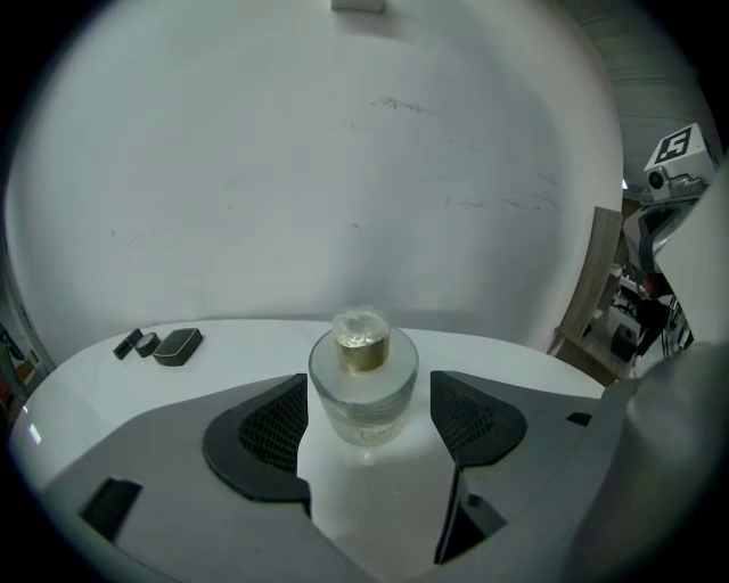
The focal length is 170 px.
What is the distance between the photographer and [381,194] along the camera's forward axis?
9.25 inches

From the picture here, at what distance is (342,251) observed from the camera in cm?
26.1

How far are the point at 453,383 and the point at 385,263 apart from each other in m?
0.23

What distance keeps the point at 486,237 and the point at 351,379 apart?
1.208 ft

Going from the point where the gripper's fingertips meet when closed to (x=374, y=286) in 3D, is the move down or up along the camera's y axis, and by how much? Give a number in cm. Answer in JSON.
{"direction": "up", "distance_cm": 6.2}

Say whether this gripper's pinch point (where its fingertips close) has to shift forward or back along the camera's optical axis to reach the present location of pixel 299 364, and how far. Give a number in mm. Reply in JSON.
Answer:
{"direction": "forward", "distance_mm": 74}

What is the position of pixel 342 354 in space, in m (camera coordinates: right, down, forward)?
(-0.013, 0.034, 0.088)

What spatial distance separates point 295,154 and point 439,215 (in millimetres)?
240

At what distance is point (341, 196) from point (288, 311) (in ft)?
0.68

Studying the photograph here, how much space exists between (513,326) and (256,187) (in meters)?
0.74

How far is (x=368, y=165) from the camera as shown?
21.4 cm

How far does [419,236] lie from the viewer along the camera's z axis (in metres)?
0.28

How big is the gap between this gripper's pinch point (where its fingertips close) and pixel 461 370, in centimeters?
11.7

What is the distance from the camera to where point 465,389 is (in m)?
0.06

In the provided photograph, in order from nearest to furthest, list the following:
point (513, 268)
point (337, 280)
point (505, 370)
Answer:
point (505, 370), point (337, 280), point (513, 268)

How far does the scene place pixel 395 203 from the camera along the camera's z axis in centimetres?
24.5

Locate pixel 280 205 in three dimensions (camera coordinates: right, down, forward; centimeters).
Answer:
(-12.2, -12.2, 21.4)

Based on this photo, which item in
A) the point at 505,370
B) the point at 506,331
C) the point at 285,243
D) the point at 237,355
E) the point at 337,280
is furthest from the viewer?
the point at 506,331

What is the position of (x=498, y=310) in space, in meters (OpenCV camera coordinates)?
(0.360, 0.052, 0.406)

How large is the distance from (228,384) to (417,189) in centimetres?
36.7

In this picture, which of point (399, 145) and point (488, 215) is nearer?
point (399, 145)

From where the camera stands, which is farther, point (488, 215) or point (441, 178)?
point (488, 215)

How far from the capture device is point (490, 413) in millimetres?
45

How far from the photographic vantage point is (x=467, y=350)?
0.19 meters

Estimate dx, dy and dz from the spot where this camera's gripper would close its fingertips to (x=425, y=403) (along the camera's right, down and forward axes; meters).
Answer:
(0.046, 0.051, 0.029)

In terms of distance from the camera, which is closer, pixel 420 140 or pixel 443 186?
pixel 420 140

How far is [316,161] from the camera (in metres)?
0.20
